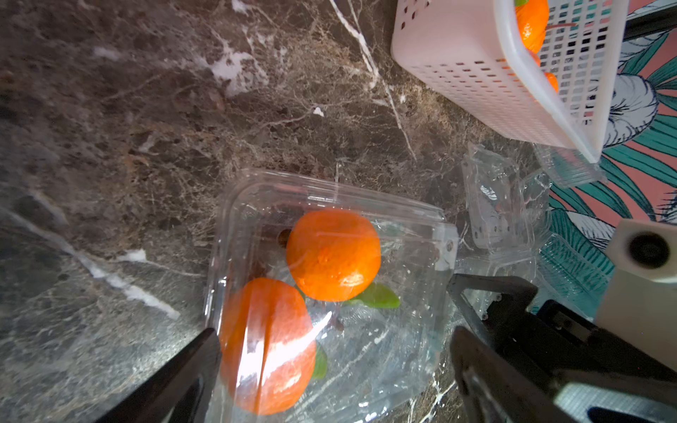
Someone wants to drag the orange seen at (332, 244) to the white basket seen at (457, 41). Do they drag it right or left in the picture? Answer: Right
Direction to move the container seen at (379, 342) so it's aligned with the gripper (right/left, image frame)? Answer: Left
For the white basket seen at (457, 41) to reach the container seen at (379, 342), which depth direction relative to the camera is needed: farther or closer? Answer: Farther
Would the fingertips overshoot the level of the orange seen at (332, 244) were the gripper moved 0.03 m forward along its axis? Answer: No
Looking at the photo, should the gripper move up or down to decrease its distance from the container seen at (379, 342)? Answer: Down
